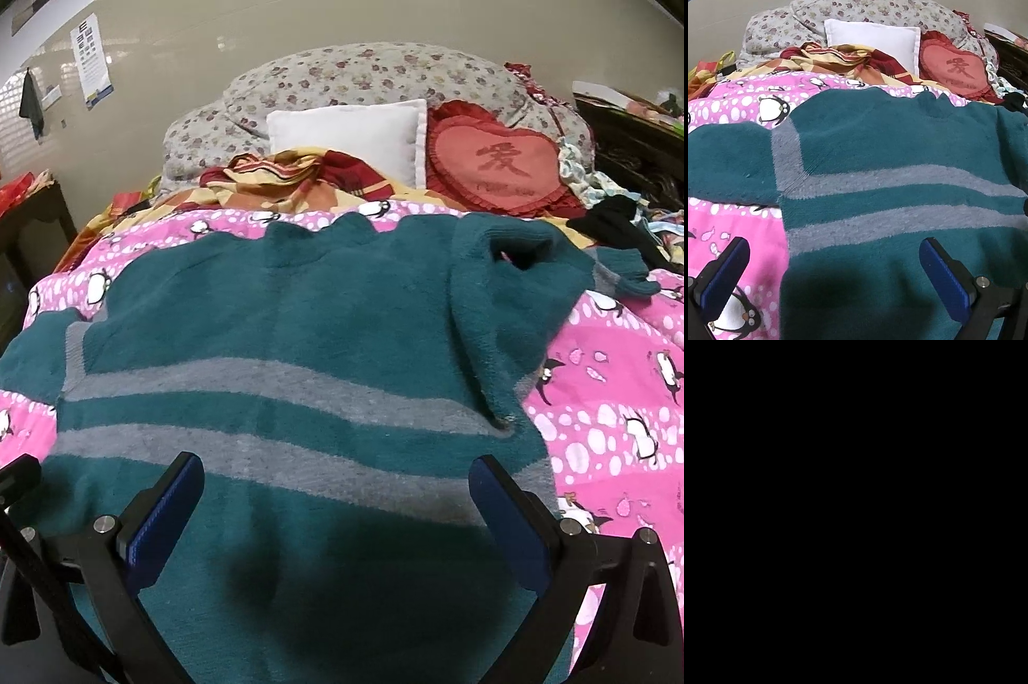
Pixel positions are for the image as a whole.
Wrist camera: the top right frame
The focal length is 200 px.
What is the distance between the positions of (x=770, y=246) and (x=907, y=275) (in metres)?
0.127

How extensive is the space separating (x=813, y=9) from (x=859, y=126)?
0.786 m

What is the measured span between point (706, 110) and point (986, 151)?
466 millimetres

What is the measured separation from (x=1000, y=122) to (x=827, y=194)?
32.3cm

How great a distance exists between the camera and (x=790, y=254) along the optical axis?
15.6cm

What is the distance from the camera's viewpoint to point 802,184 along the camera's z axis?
0.202 metres

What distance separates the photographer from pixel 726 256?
0.073m

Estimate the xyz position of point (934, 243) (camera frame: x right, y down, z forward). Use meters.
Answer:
(0.043, 0.039, 0.100)

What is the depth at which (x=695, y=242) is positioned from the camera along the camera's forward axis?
0.148 m

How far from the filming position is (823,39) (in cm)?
71.9

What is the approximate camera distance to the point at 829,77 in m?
0.464

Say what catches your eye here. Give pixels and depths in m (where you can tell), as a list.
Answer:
- floral quilt [862,3]
- white pillow [872,41]: 0.672 m
- red heart cushion [954,68]: 0.711 m

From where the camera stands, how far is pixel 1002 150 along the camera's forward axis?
28.4 centimetres

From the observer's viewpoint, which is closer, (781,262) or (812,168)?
(781,262)

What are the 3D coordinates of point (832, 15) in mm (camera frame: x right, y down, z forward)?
(-87, -672, 672)

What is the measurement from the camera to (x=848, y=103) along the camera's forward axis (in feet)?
0.884

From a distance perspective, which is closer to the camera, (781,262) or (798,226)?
(781,262)

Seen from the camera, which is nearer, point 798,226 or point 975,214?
point 798,226
